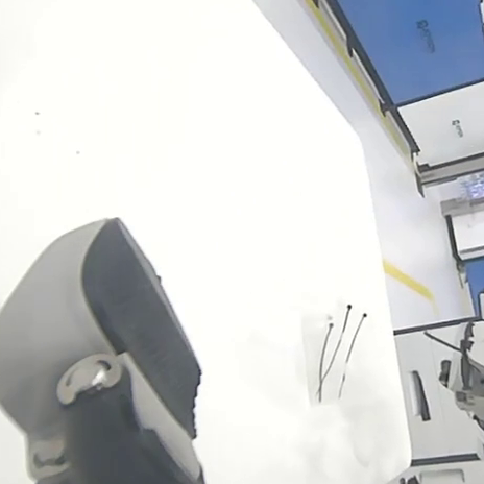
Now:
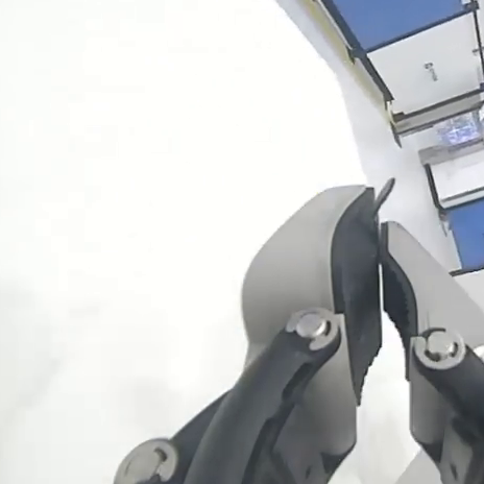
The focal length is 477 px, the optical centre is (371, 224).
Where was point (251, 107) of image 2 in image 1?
[284, 171]
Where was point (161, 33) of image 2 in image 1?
[223, 119]
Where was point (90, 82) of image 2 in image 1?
[174, 158]
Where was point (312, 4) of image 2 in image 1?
[350, 61]
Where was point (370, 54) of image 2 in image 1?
[401, 109]
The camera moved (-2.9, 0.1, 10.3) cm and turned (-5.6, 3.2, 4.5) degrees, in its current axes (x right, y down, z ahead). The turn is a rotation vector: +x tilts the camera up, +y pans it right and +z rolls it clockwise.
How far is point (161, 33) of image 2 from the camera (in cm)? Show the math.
In image 1: (223, 119)
Lens distortion: small
Without the rotation = (223, 119) rotated by (5.6, -3.2, -4.5) degrees = (179, 80)
Disparity in y = 80 − 33 = 47 px
Pixels from centre = 80 − 224 = -144 px
Depth = (focal length × move down − pixels from centre × move ahead) ÷ disparity = (477 × 0.1 − (-144) × 10.3) ÷ 47 = (47.7 − (-1483.2)) ÷ 47 = 1530.9 ÷ 47 = 32.6 cm
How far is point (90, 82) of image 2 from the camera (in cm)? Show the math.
In image 1: (174, 158)
Lens distortion: small
Without the rotation = (174, 158) rotated by (5.6, -3.2, -4.5) degrees = (132, 125)
Disparity in y = 125 − 82 = 43 px
Pixels from centre = 125 − 224 = -99 px
Depth = (focal length × move down − pixels from centre × move ahead) ÷ disparity = (477 × 0.1 − (-99) × 10.3) ÷ 43 = (47.7 − (-1019.7)) ÷ 43 = 1067.4 ÷ 43 = 24.8 cm
